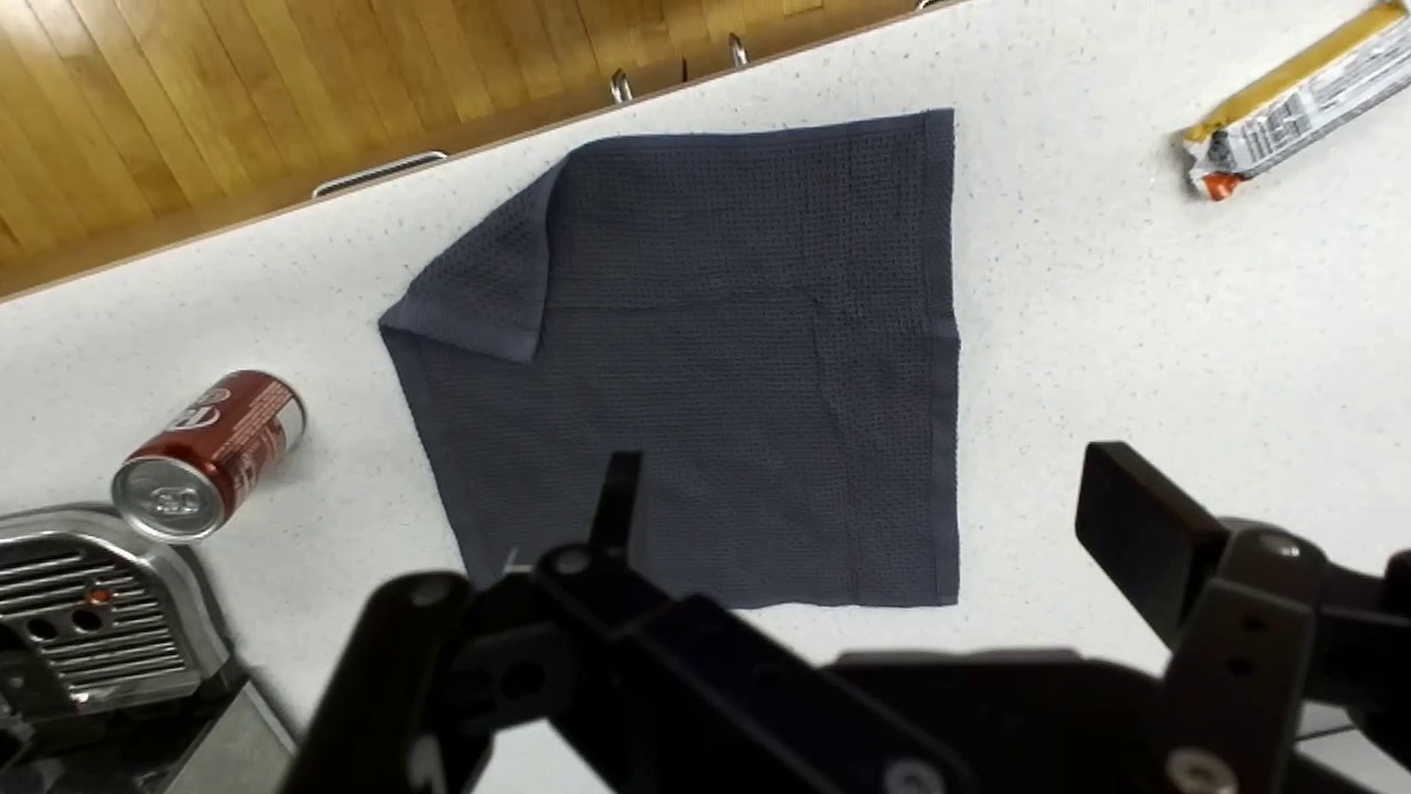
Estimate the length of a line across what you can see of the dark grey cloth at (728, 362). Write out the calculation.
True span ~ 34.7 cm
Endpoints: (396, 370), (958, 357)
Span in pixels = sqrt((958 - 396)**2 + (370 - 357)**2) = 562 px
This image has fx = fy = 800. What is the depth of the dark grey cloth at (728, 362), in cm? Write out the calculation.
Depth = focal length * true span / span in pixels = 800 * 34.7 / 562 = 49.4 cm
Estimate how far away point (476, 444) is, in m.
0.522
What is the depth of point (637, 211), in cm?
45.8
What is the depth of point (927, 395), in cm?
51.0
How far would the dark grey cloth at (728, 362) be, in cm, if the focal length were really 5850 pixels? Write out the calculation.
Depth = focal length * true span / span in pixels = 5850 * 34.7 / 562 = 361.2 cm
